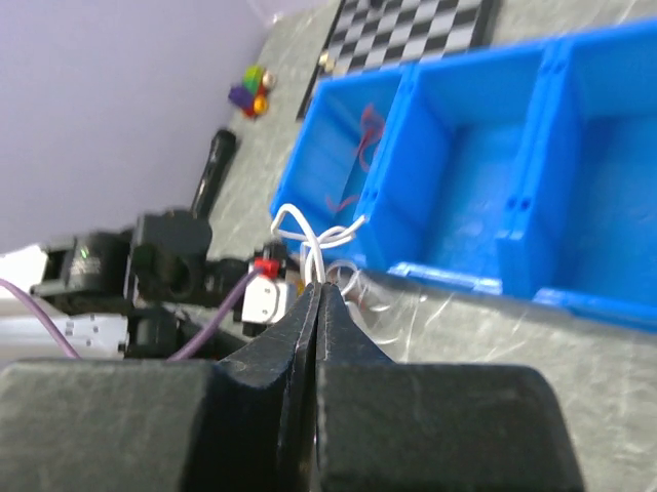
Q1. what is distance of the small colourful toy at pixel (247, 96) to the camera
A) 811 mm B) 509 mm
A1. A

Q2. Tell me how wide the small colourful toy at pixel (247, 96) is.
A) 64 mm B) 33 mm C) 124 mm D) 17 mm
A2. A

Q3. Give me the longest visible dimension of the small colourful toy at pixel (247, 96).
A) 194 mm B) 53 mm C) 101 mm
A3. C

